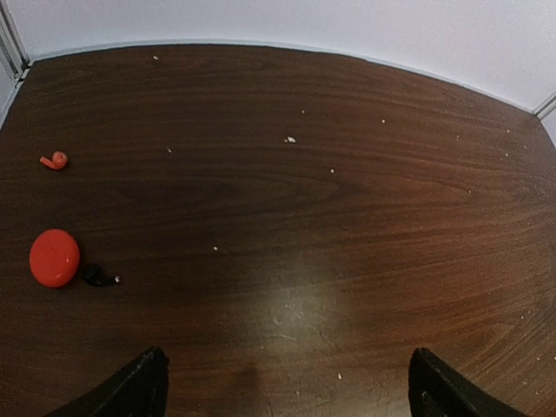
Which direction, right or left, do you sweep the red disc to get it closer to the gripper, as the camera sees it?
right
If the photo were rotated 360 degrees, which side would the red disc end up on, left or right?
left
